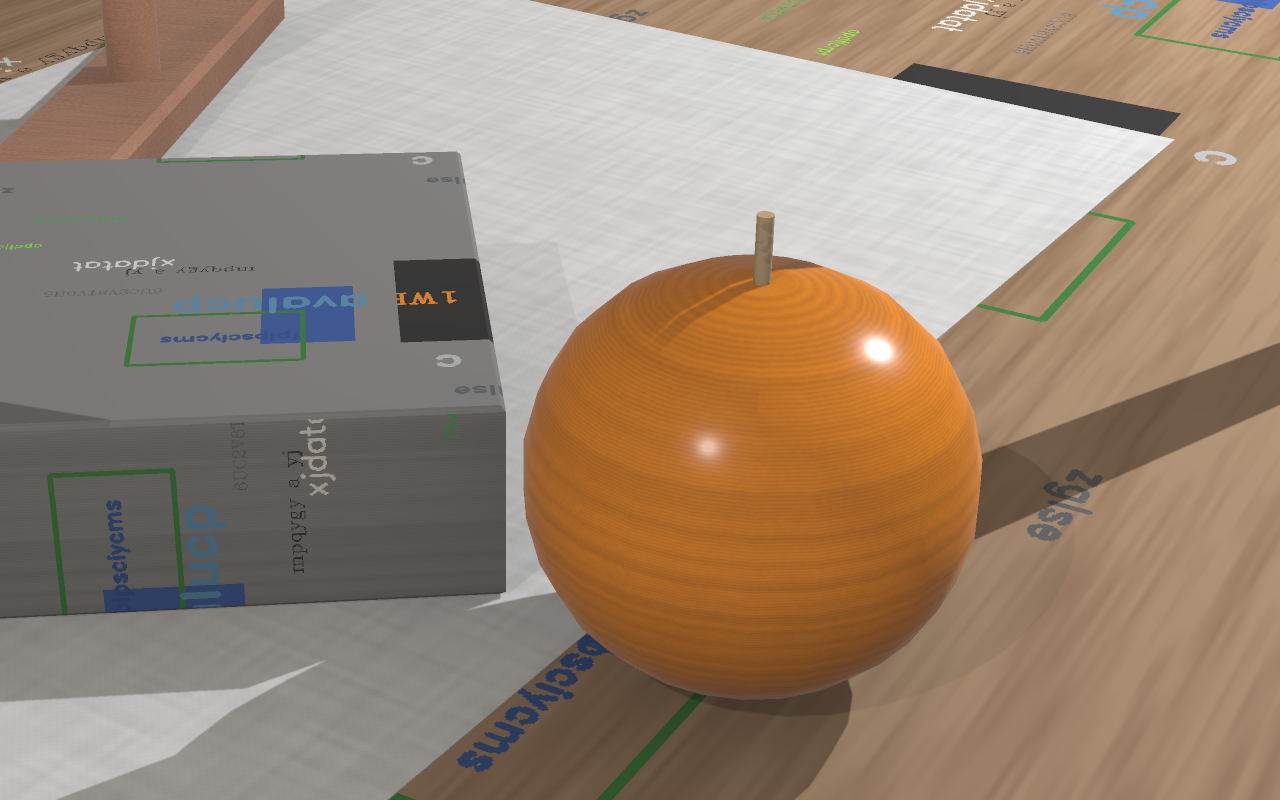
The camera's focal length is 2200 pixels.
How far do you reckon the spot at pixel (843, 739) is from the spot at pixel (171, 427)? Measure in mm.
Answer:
109 mm.
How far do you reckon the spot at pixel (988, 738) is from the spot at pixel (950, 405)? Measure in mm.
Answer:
50 mm.
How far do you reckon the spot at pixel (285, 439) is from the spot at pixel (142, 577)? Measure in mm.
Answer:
32 mm.
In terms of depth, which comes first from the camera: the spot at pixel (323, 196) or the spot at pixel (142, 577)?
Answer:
The spot at pixel (142, 577).
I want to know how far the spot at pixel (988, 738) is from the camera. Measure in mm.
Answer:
317 mm.
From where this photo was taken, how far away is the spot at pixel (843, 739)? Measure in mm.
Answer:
316 mm.
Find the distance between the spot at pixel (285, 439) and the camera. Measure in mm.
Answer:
329 mm.
